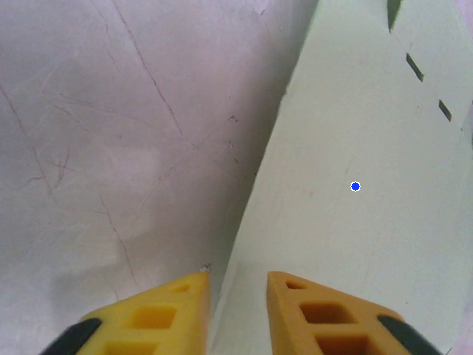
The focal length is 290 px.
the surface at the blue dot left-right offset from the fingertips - 6 cm to the right
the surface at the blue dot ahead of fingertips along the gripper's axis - 6 cm
